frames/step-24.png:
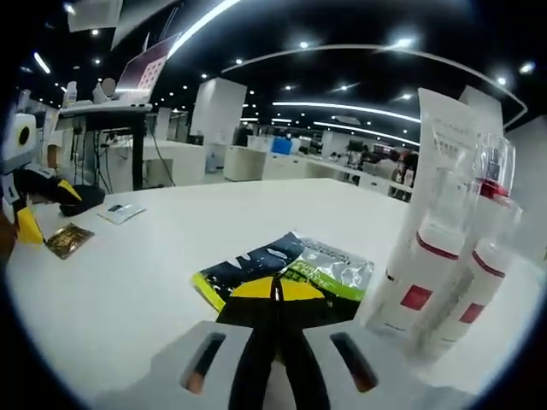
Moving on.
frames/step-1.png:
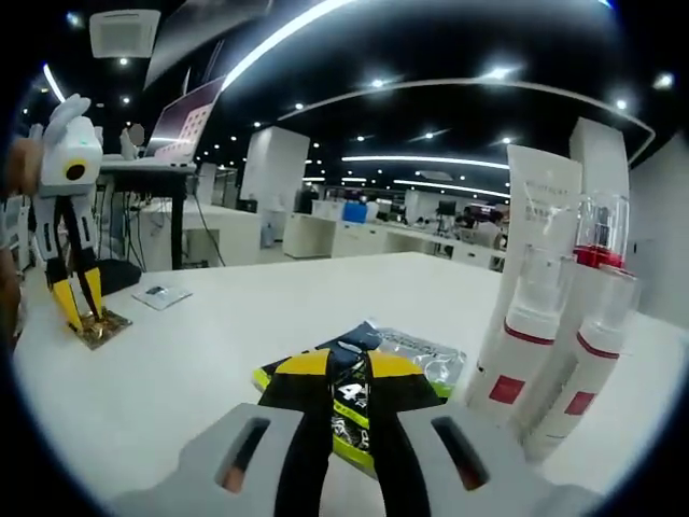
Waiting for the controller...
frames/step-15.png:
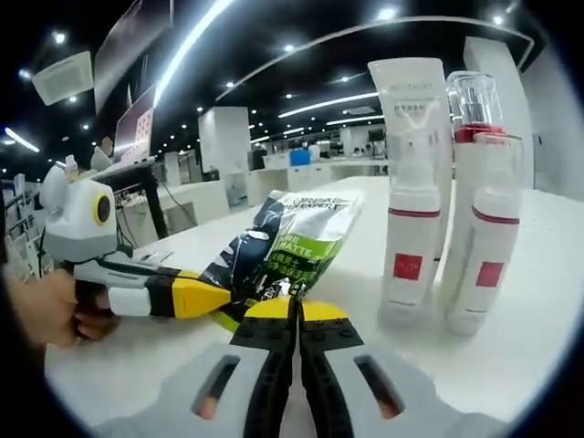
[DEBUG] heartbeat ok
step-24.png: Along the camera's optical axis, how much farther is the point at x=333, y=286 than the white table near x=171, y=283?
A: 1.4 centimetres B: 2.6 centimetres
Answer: B: 2.6 centimetres
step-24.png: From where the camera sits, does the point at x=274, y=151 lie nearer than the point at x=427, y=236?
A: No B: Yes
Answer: A: No
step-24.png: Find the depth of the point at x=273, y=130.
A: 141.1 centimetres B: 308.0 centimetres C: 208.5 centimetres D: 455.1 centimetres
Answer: D: 455.1 centimetres
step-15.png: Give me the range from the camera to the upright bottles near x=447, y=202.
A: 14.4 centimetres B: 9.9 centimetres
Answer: B: 9.9 centimetres
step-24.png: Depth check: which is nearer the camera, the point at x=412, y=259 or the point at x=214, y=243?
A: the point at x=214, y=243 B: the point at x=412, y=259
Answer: B: the point at x=412, y=259
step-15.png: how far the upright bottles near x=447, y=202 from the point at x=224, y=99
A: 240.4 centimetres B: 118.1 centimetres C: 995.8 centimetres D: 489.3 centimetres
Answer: D: 489.3 centimetres
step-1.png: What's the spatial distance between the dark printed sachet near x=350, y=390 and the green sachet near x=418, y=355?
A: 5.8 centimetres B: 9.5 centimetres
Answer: B: 9.5 centimetres
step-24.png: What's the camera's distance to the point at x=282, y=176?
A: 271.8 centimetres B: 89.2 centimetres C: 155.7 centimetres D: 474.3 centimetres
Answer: A: 271.8 centimetres
